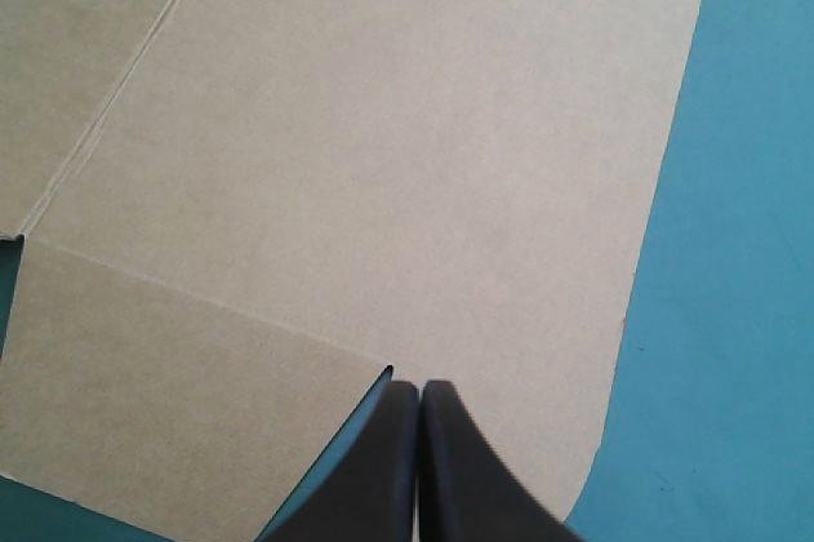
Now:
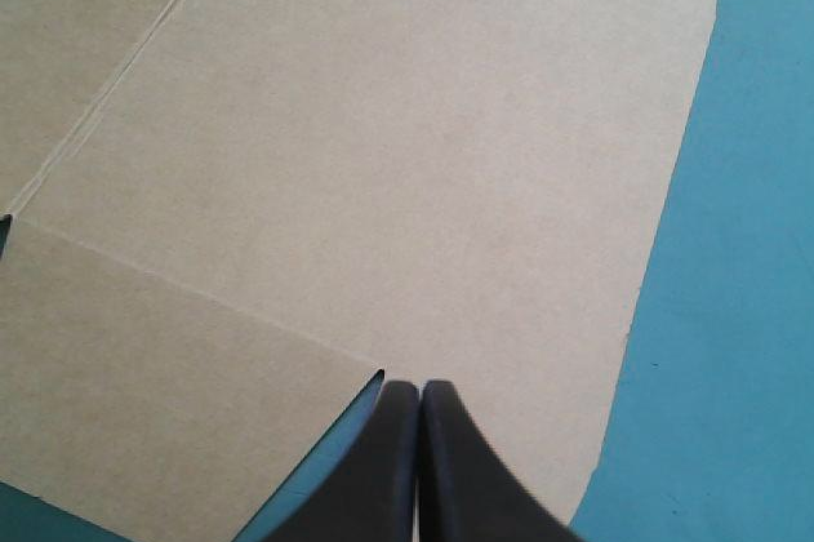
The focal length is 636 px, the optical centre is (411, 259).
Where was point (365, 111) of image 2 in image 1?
[360, 113]
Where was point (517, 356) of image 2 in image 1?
[518, 346]
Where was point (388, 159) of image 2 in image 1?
[385, 160]
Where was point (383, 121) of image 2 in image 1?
[378, 123]
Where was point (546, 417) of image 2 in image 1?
[548, 402]
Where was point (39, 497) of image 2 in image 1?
[72, 505]
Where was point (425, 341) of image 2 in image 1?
[429, 336]
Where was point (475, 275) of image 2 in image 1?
[474, 270]
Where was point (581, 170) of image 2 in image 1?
[572, 162]
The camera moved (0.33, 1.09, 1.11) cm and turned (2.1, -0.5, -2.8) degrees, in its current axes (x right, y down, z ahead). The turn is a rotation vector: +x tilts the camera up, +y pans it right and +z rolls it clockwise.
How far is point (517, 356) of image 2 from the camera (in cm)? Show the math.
In image 1: (518, 346)
Lens distortion: small
With the camera's turn undone = (518, 346) rotated by (-2.1, 0.5, 2.8) degrees = (519, 375)
Parallax in y = 375 - 356 = 19 px
Pixels from centre = 375 - 259 = 116 px
Depth = (focal length * move down - pixels from centre * move ahead) / parallax = (636 * 1.09 - 116 * 1.11) / 19 = (693.24 - 128.76) / 19 = 564.48 / 19 = 29.7 cm
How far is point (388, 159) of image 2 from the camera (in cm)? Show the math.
In image 1: (385, 160)
Lens distortion: small
With the camera's turn undone = (385, 160) rotated by (-2.1, 0.5, 2.8) degrees = (395, 183)
Parallax in y = 183 - 159 = 24 px
Pixels from centre = 183 - 259 = -76 px
Depth = (focal length * move down - pixels from centre * move ahead) / parallax = (636 * 1.09 - (-76) * 1.11) / 24 = (693.24 - (-84.36)) / 24 = 777.6 / 24 = 32.4 cm
